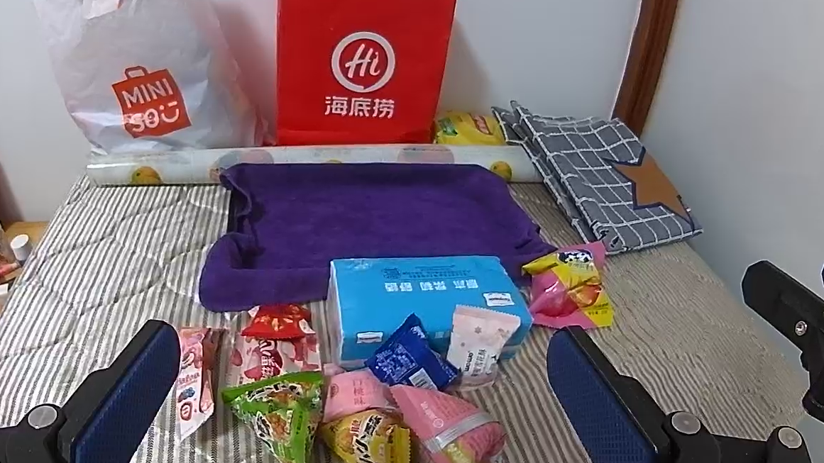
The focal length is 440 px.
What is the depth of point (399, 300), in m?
0.325
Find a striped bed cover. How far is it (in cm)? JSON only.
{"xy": [128, 258], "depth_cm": 41.3}
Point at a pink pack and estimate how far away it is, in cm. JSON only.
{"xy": [451, 432], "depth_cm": 22.9}
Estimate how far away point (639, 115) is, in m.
0.756
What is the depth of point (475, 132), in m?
0.681
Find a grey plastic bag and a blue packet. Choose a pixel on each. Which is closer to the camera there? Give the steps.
Grey plastic bag: at (142, 58), depth ≈ 45.3 cm
Blue packet: at (412, 354), depth ≈ 28.5 cm
Comparison: 28.5 < 45.3
Answer: blue packet
